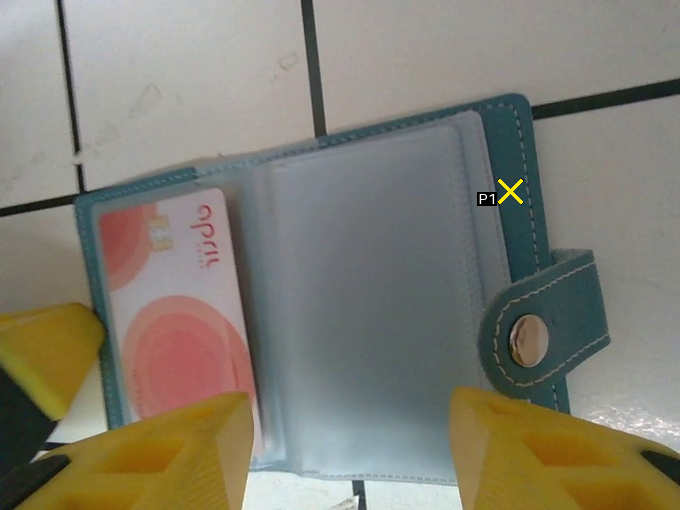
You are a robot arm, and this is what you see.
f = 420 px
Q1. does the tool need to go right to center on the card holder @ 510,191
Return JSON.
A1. {"answer": true}

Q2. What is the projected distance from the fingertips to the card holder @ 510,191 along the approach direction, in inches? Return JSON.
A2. {"answer_in": 1.6}

